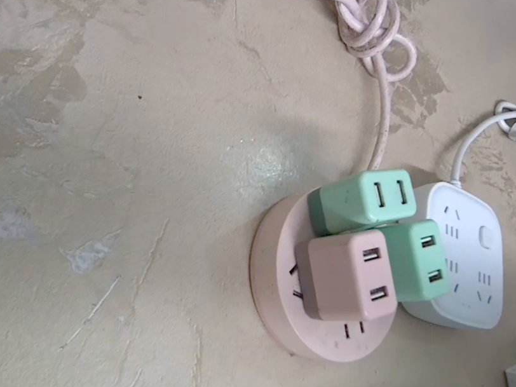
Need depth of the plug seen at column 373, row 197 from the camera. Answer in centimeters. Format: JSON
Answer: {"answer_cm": 21.9}
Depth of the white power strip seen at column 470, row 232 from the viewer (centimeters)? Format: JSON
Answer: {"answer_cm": 33.6}
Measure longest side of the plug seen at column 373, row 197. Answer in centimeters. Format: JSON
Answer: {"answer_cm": 5.7}
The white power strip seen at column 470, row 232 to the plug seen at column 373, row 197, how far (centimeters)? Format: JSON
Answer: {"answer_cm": 16.2}
